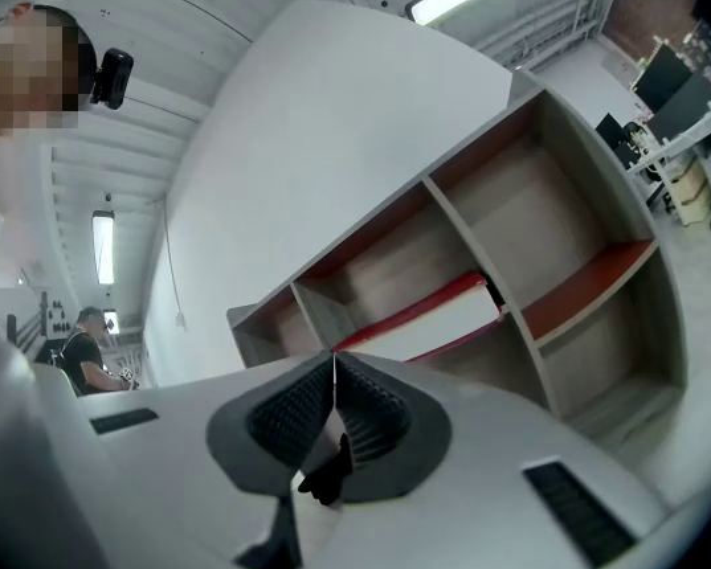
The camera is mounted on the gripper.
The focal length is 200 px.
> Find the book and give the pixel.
432,315
